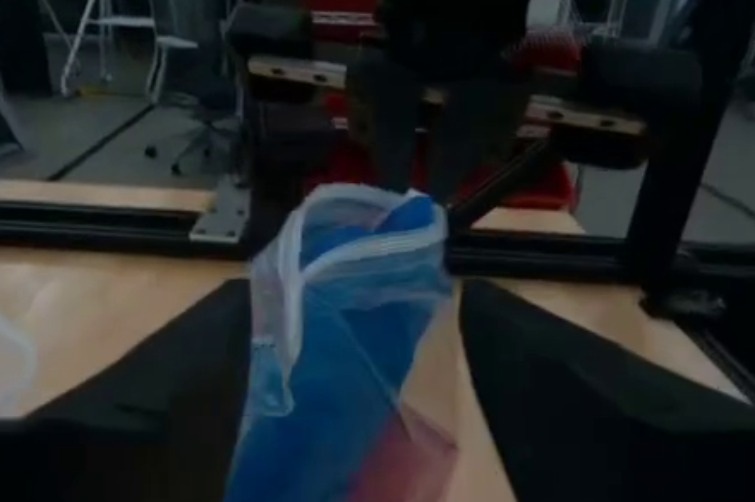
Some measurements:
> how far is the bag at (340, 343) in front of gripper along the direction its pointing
It's 11 mm.
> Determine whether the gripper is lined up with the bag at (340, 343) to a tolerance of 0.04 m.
Yes
